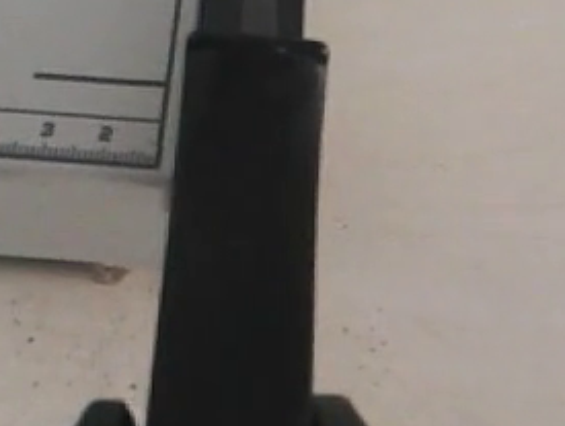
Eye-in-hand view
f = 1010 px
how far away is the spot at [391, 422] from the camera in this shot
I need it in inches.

About 7.5 in

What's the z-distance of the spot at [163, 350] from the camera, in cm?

About 11.0 cm

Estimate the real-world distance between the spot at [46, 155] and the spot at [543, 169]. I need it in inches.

About 4.3 in

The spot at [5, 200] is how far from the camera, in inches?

About 7.0 in

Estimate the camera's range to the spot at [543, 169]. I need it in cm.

About 22.1 cm

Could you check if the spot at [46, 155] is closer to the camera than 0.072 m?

Nope

